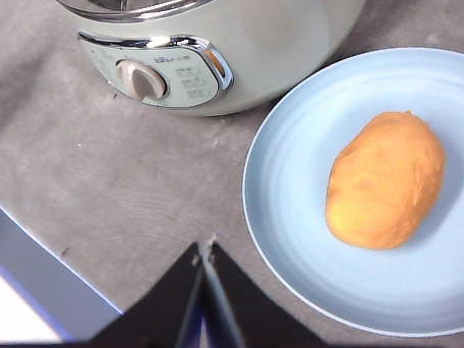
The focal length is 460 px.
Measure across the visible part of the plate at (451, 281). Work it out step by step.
Physical span: about 19.7 cm
Edge pixels: (382, 50), (382, 333)
Span in pixels = 333 - 50 = 283 px
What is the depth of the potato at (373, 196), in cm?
28.3
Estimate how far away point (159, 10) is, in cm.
28.4
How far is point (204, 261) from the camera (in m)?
0.12
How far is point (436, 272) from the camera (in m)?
0.28
